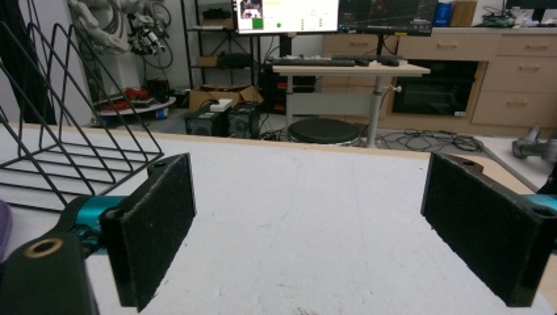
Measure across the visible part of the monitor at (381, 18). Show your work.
Physical size ≈ 51.7 cm
Opposite edges: (339, 18), (432, 18)
Size in pixels = 432 − 339 = 93 px
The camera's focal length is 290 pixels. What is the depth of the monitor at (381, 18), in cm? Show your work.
Depth = focal length × physical size / size in pixels = 290 × 51.7 / 93 = 161.2 cm
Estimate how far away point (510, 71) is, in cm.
219.4
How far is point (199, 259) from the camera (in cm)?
23.5
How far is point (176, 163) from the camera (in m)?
0.086
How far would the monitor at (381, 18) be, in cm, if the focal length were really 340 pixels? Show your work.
Depth = focal length × physical size / size in pixels = 340 × 51.7 / 93 = 189.0 cm
